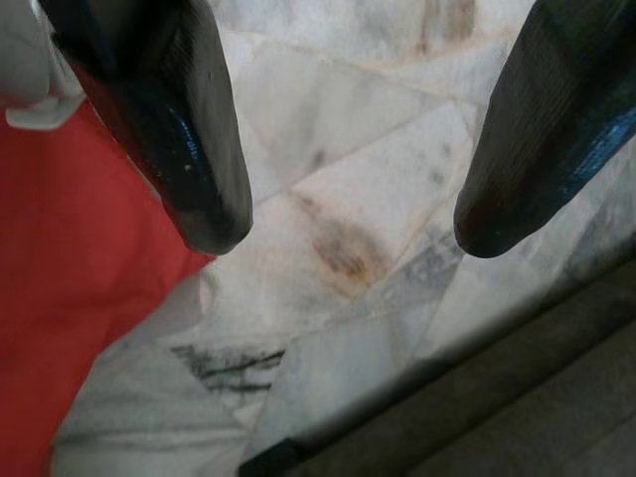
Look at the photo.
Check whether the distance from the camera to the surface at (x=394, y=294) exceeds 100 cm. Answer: no
